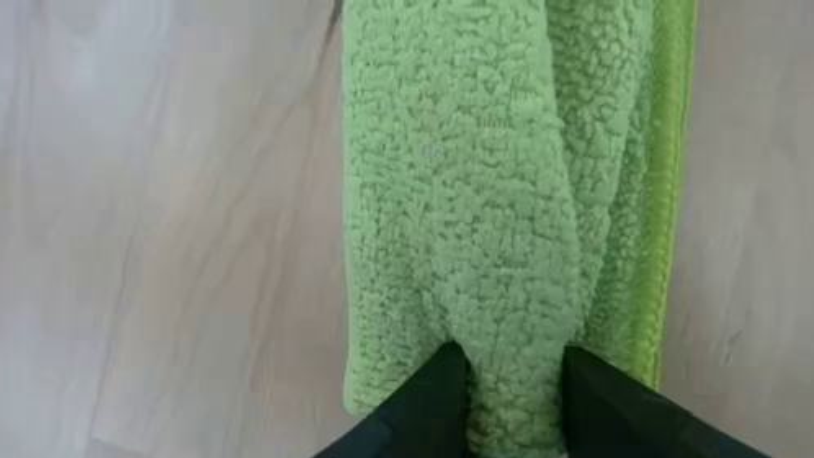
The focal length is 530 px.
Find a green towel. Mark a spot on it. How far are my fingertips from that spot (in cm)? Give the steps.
Where the fingertips would meet: at (508, 385), depth ≈ 10.9 cm
Green towel: at (517, 95), depth ≈ 9.8 cm
Forward = object depth − fingertip depth = 9.8 − 10.9 = -1.1 cm
Right of the fingertips ≈ 0.1 cm
Down from the fingertips ≈ -5.5 cm
Distance = √(forward² + right² + down²) = √((-1.1)² + 0.1² + (-5.5)²) = 5.6 cm
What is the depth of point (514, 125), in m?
0.098
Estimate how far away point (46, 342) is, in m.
0.123
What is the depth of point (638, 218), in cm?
10.3
